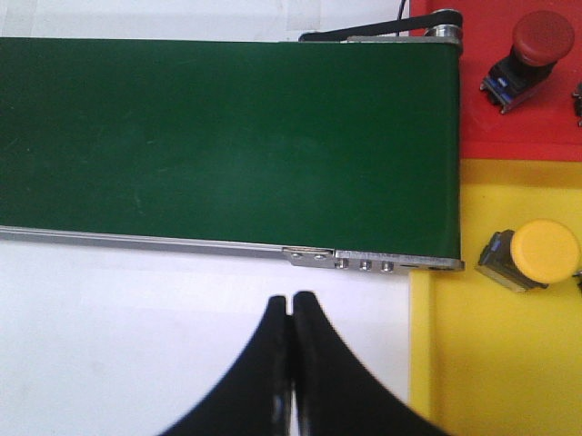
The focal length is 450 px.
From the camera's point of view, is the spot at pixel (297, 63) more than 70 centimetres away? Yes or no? no
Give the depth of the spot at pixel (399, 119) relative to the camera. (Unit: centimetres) around 30.2 centimetres
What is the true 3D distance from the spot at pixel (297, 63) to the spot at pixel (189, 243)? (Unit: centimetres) around 14.7 centimetres
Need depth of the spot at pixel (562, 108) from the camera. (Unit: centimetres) around 35.9 centimetres
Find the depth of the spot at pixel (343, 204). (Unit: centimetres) around 29.1 centimetres
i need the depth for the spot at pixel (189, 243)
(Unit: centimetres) around 29.6 centimetres
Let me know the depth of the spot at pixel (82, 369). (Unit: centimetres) around 35.1 centimetres
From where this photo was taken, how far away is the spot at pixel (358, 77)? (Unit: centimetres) around 31.1 centimetres
